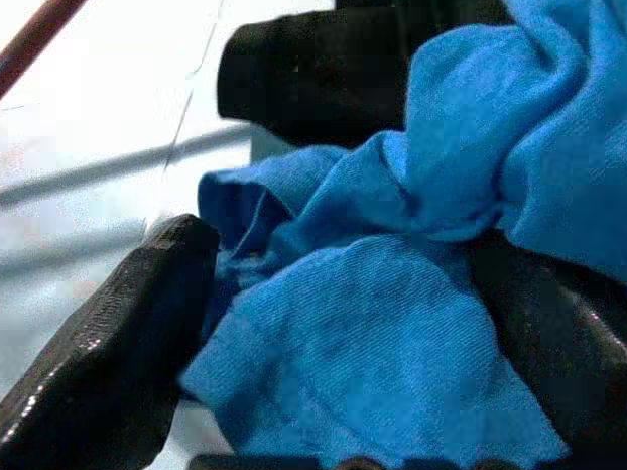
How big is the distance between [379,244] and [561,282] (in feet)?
0.107

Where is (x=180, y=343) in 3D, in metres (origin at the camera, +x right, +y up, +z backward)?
(-0.024, -0.020, -0.075)

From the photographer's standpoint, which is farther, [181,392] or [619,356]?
[181,392]

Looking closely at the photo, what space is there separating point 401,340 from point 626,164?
0.151 feet

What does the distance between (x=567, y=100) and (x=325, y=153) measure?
49mm

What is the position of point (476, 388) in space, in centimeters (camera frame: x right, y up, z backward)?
(3.0, -2.8, -7.4)

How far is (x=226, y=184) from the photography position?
102 millimetres

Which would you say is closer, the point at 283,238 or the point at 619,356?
the point at 619,356

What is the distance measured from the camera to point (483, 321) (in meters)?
0.079

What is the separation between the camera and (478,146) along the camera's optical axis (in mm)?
66

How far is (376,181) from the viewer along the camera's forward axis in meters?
0.081

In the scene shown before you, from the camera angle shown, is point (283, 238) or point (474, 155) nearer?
point (474, 155)

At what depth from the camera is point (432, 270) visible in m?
0.084

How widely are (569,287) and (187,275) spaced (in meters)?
0.065

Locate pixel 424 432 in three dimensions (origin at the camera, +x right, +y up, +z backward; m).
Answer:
(0.019, -0.034, -0.071)

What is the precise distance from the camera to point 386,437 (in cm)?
7.2

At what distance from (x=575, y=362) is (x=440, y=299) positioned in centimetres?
2.5

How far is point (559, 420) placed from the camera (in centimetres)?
6.8

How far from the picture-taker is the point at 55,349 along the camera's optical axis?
58 millimetres

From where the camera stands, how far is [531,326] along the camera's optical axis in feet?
0.236

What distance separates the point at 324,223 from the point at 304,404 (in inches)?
1.42
